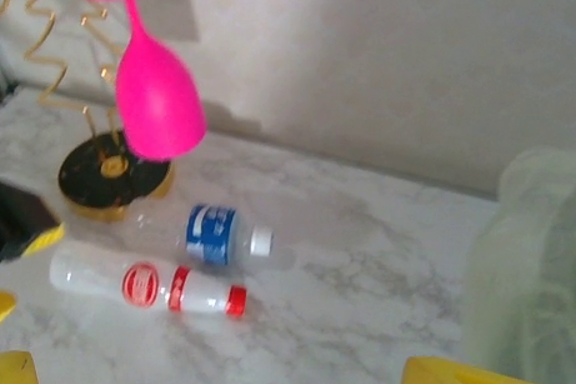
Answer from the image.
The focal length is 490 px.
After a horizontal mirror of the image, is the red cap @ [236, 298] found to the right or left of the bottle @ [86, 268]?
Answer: Left.
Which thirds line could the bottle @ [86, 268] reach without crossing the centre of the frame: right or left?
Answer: Left.
